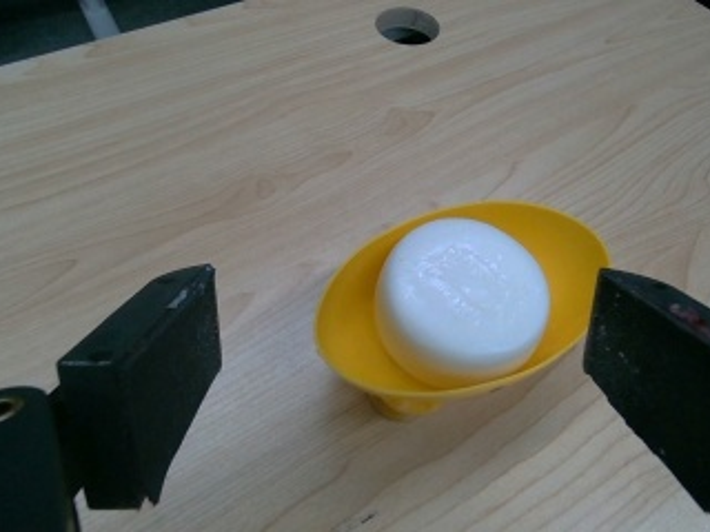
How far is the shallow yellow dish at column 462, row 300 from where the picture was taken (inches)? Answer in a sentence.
The camera is separated from the shallow yellow dish at column 462, row 300 by 6.9 inches.
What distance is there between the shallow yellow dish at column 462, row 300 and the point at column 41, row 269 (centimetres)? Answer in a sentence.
The segment joining the shallow yellow dish at column 462, row 300 and the point at column 41, row 269 has a length of 20.8 centimetres.
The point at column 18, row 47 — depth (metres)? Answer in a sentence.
The point at column 18, row 47 is at a depth of 1.297 metres.
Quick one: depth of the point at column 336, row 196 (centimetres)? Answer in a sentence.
From the lens, the point at column 336, row 196 is about 27.7 centimetres away.
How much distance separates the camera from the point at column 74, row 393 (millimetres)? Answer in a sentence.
The point at column 74, row 393 has a depth from the camera of 63 millimetres.
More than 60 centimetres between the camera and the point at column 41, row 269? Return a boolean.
False
